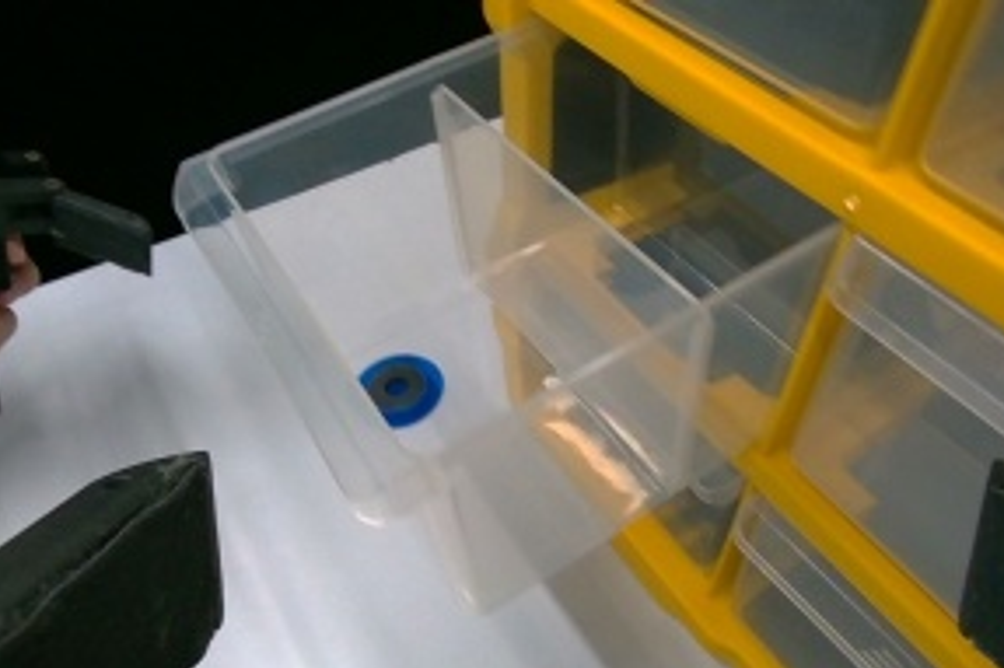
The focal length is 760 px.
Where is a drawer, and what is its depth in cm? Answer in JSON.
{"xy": [515, 271], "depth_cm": 22.6}
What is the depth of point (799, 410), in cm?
20.6
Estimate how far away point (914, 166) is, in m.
0.14
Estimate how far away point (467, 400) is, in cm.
23.9
